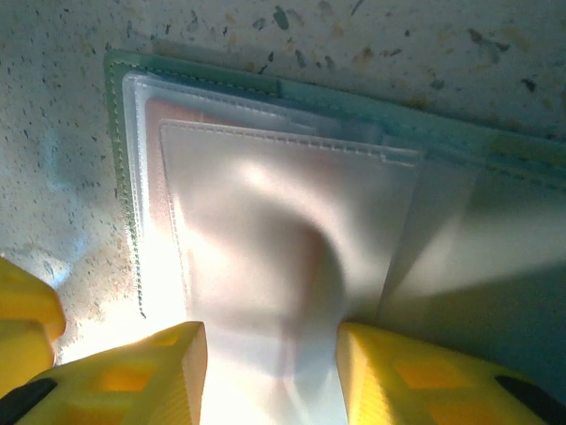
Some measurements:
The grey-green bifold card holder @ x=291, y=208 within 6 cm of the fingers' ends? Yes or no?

Yes

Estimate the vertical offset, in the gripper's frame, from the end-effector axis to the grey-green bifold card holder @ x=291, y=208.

3.4 cm up

